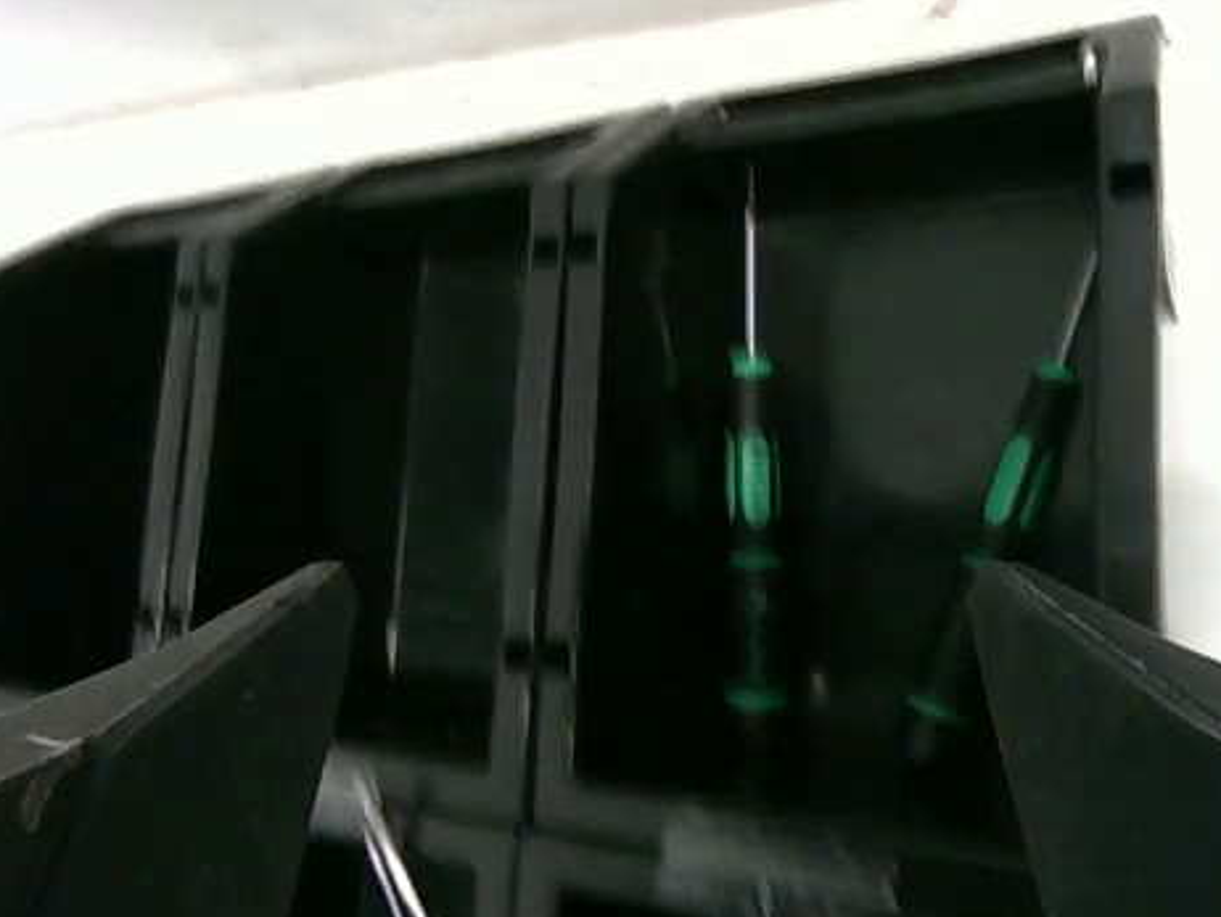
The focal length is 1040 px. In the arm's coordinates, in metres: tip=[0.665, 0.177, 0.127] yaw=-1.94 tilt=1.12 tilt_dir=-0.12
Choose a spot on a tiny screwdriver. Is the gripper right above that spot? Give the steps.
Tiny screwdriver: pixel (939, 698)
Spot straight below the gripper: (898, 617)
Gap right in the picture ≈ 0.013 m
Gap up in the picture ≈ -0.020 m
Picture right, in the arm's axes = (cos(yaw), sin(yaw)) = (cos(-1.94), sin(-1.94)) = (-0.361, -0.933)
Picture up, in the arm's axes = (-sin(yaw), cos(yaw)) = (0.933, -0.361)
Move = gap right × picture right + gap up × picture up = 0.013 × (-0.361, -0.933) + (-0.020) × (0.933, -0.361) = (-0.023, -0.005) m
Goal = tip + move = (0.665, 0.177) + (-0.023, -0.005) = (0.642, 0.172) m
Length of the move = √((-0.023)² + (-0.005)²) = 0.024 m
Lined up (within 0.02 m)? 0.024 ≥ 0.02, so no
